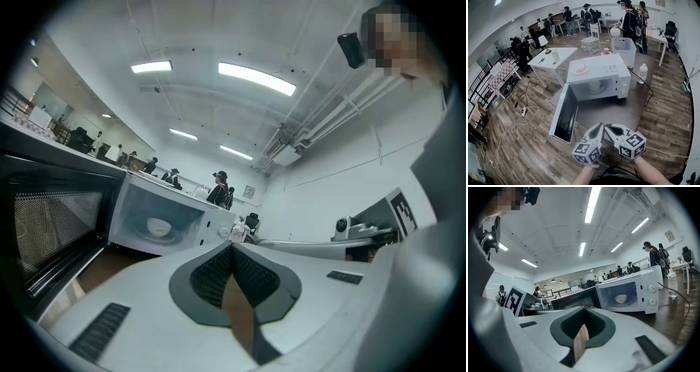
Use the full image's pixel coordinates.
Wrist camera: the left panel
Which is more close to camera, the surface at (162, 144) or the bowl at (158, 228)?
The bowl at (158, 228)

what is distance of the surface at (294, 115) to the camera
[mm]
2150 millimetres

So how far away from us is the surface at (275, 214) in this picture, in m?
3.170 metres

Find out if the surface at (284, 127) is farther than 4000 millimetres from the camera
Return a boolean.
False

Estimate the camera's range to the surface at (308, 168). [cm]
234.1 centimetres

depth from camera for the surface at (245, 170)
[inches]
186.7 inches

